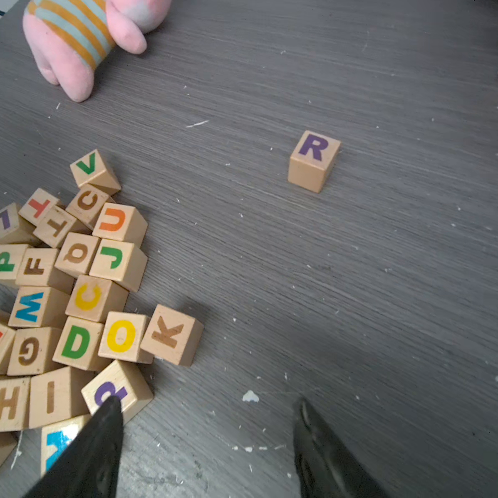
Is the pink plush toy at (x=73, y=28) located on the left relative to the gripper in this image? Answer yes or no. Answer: Yes
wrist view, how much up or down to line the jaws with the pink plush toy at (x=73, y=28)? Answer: Up by 15.0 cm
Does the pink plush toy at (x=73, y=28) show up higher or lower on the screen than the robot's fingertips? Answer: Higher
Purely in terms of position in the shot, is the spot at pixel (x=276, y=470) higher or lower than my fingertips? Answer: Lower
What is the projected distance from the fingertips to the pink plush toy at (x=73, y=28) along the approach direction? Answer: 29.3 cm
